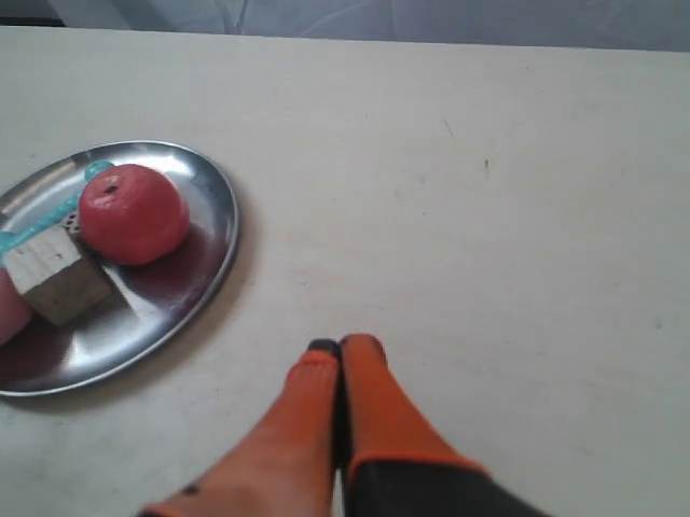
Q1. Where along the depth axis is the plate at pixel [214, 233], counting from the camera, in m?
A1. 0.458

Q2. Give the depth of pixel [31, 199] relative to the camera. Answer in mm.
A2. 514

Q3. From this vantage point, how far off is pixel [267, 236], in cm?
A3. 45.8

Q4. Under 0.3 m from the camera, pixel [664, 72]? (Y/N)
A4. N.

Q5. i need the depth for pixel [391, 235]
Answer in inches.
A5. 17.3

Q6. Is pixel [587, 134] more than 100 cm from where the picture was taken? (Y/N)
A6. N.

